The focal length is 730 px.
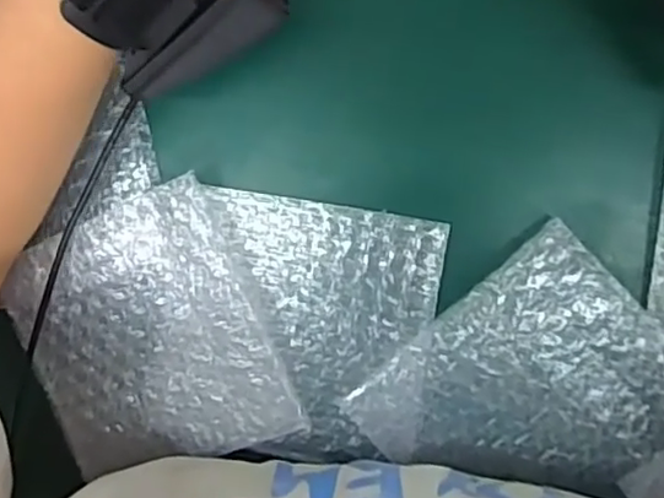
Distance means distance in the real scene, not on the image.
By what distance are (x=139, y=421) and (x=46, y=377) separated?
0.169 feet

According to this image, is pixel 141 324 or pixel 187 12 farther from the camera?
pixel 141 324

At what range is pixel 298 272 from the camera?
344 mm

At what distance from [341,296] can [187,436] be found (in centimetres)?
9.8

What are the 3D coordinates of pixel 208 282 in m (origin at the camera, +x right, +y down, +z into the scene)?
(-0.057, 0.015, 0.329)

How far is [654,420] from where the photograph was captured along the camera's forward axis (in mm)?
342

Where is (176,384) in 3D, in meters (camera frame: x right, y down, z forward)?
(-0.075, 0.063, 0.342)

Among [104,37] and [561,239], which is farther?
[561,239]

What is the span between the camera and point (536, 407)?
13.47 inches

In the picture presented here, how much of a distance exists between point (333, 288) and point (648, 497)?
6.07 inches

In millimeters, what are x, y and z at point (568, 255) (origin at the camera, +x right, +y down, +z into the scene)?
(97, 1, 334)

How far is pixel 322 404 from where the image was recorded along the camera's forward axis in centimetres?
35.1

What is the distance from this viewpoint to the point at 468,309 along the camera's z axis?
1.095ft

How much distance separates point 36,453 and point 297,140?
20.5cm

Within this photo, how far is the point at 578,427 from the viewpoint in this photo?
1.135 feet

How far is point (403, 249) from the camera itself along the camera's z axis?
0.343m

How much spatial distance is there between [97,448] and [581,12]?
29.9 cm

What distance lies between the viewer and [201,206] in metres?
0.323

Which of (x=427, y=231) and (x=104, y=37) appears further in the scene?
(x=427, y=231)

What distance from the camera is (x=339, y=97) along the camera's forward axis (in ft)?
1.129

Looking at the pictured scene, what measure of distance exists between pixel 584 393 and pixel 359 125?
150mm
